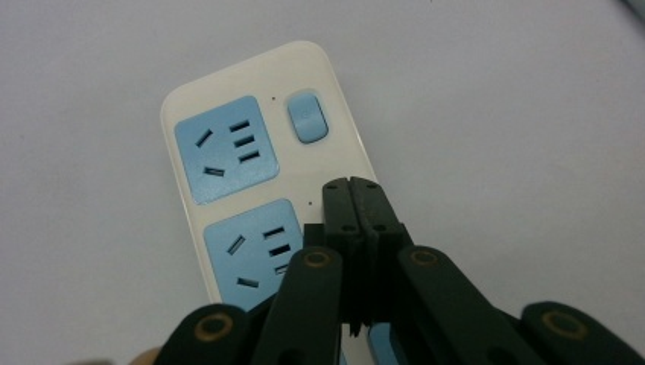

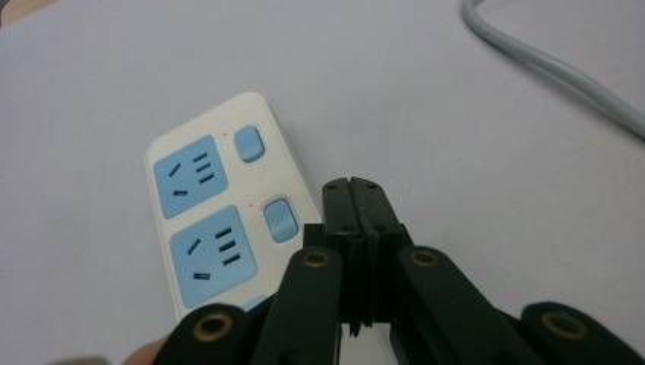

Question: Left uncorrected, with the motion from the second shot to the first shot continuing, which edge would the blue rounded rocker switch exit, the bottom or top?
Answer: top

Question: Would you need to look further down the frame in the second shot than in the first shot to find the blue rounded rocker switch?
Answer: yes

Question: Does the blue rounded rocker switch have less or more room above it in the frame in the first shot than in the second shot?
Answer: less

